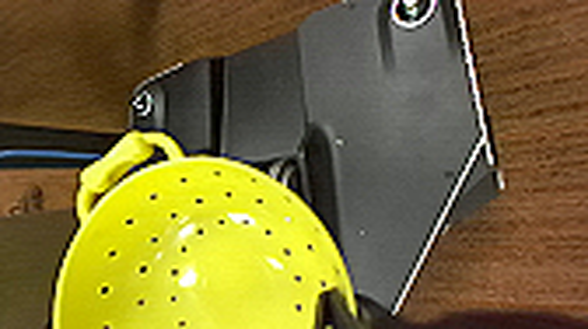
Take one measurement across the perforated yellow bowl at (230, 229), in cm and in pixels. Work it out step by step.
Real size ~ 10.2 cm
Endpoints: (78, 229), (323, 229)
Apparent size = 323 - 78 = 245 px
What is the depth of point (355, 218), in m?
0.427
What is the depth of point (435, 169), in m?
0.393
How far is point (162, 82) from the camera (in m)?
0.664
